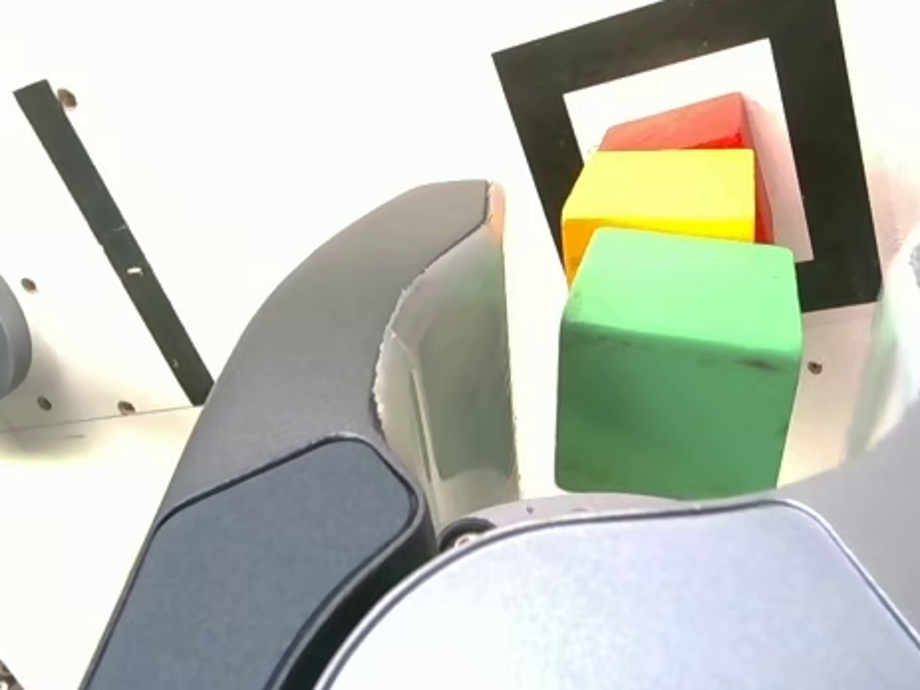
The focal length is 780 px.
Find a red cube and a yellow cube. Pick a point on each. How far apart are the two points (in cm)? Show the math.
Red cube: pixel (682, 128), depth ~ 21.2 cm
Yellow cube: pixel (660, 195), depth ~ 17.2 cm
Difference across the image ~ 2.6 cm
Depth difference = 21.2 - 17.2 = 4.0 cm
Distance = sqrt(difference across the image**2 + depth difference**2) = sqrt(2.6**2 + 4.0**2) = 4.8 cm
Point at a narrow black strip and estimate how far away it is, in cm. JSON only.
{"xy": [116, 241], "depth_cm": 31.8}
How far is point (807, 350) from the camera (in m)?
0.254
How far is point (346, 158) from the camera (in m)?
0.270
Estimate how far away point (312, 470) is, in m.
0.071
